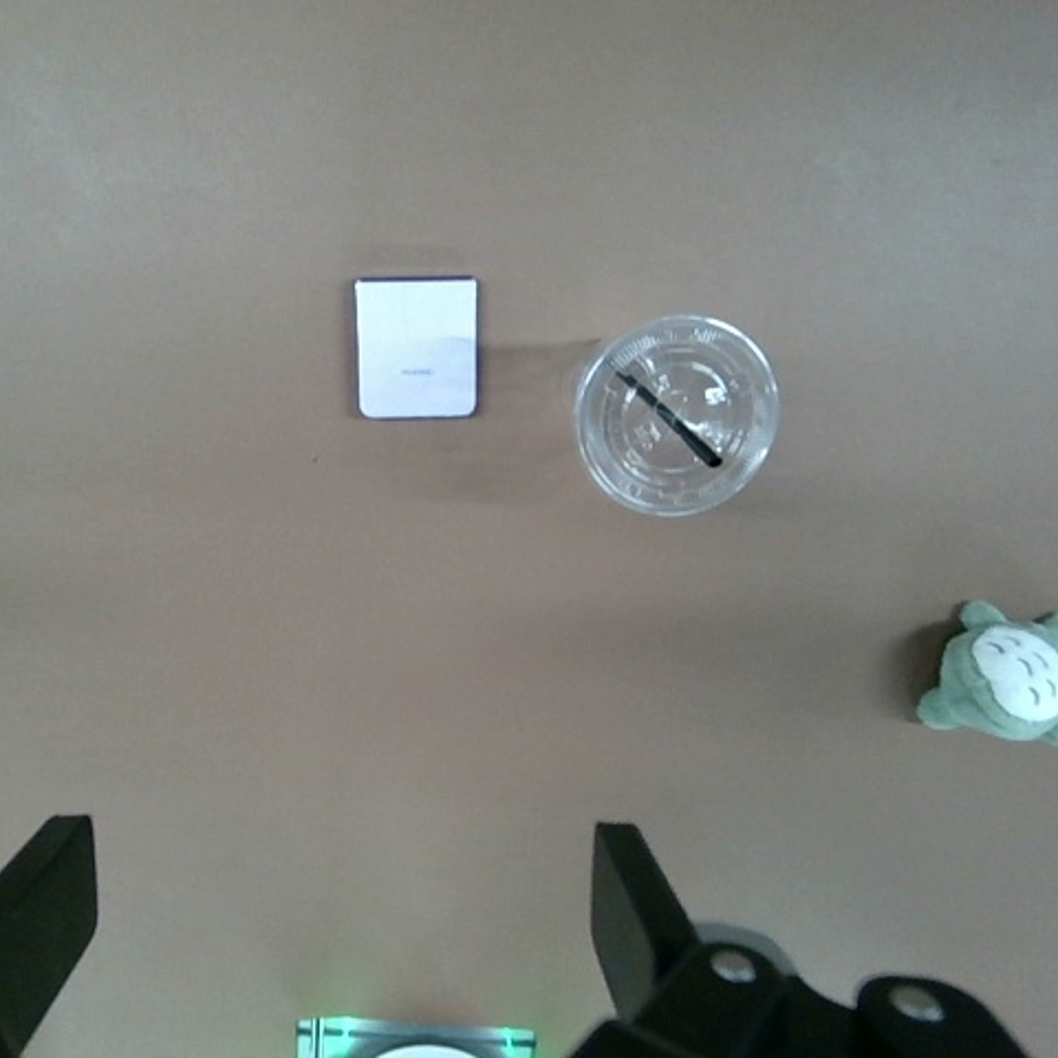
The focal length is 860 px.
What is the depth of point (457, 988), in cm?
68.4
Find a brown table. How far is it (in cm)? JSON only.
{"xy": [27, 620], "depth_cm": 60.0}
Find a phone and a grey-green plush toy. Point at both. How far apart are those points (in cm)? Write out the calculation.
Phone: pixel (417, 349), depth ≈ 54.1 cm
Grey-green plush toy: pixel (1017, 675), depth ≈ 54.6 cm
Difference in the image plane ≈ 44.0 cm
Depth difference = 54.6 - 54.1 = 0.5 cm
Total distance = √(difference in the image plane² + depth difference²) = √(44.0² + 0.5²) = 44.0 cm
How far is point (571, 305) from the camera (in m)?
0.540
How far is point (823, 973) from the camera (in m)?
0.675
